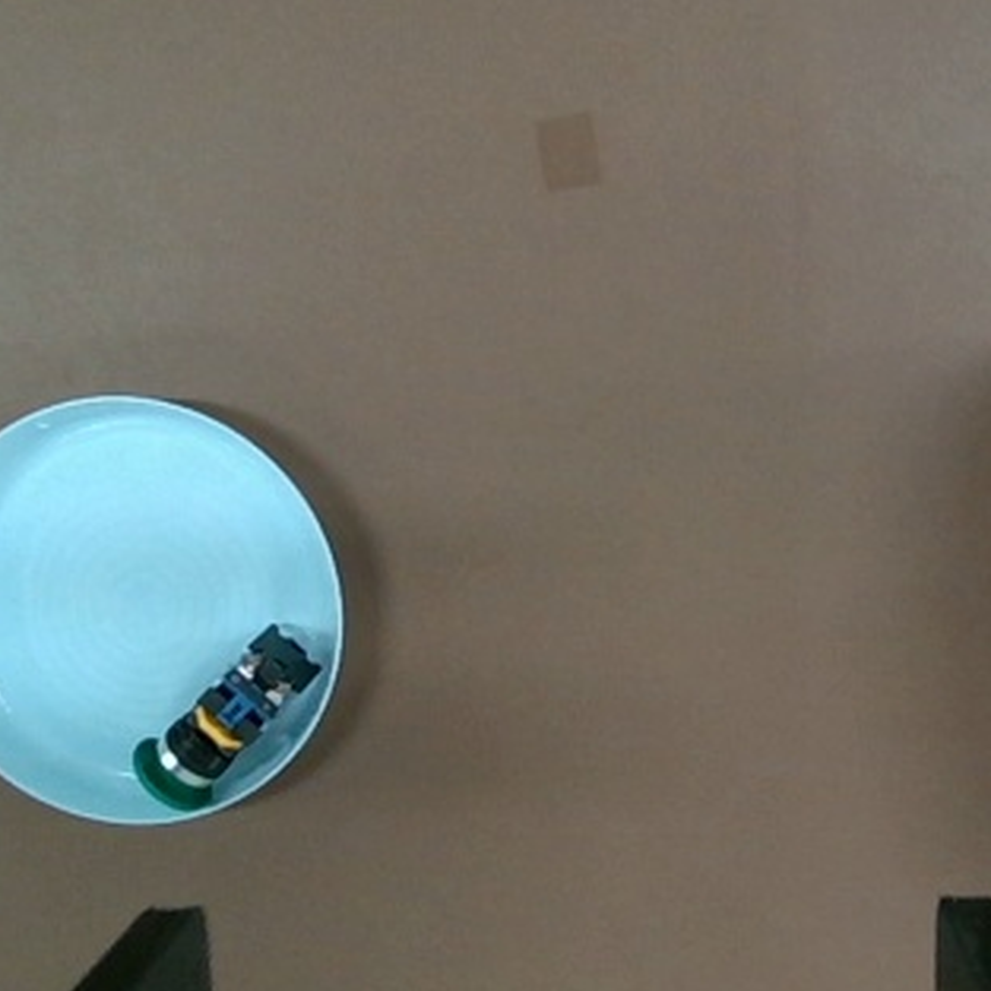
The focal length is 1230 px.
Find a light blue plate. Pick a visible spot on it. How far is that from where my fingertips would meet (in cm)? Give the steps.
Where the fingertips would meet: at (582, 924), depth ≈ 16.4 cm
Light blue plate: at (118, 542), depth ≈ 53.4 cm
Forward = object depth − fingertip depth = 53.4 − 16.4 = 37.0 cm
Right of the fingertips ≈ -22.6 cm
Down from the fingertips ≈ -2.6 cm
Total distance = √(forward² + right² + down²) = √(37.0² + (-22.6)² + (-2.6)²) = 43.4 cm
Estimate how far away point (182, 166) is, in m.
0.517
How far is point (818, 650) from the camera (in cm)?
53.0
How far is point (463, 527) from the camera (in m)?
0.530
